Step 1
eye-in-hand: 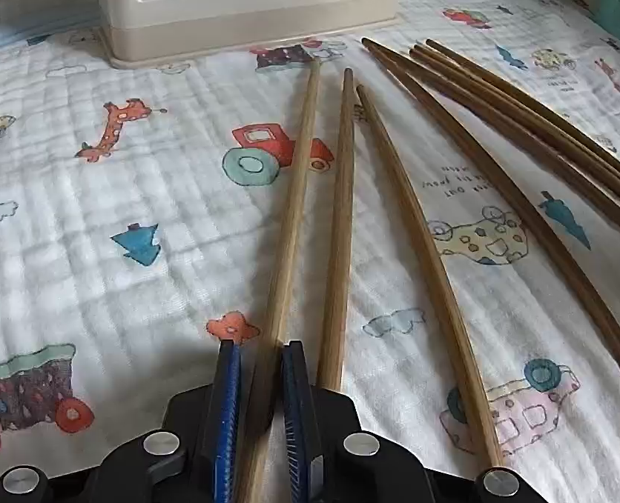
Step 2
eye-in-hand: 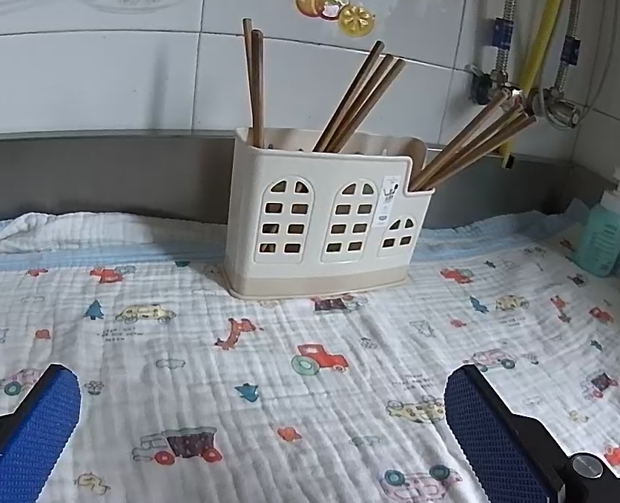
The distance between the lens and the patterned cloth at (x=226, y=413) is 0.290 meters.
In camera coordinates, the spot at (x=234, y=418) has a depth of 0.287 meters.
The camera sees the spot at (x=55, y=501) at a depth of 0.199 meters.
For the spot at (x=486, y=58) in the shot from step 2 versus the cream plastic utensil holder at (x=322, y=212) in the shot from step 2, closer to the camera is the cream plastic utensil holder at (x=322, y=212) in the shot from step 2.
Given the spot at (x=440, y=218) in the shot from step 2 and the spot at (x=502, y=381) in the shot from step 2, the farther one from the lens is the spot at (x=440, y=218) in the shot from step 2.
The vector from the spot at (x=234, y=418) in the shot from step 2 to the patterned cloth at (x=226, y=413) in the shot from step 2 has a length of 0.007 meters.
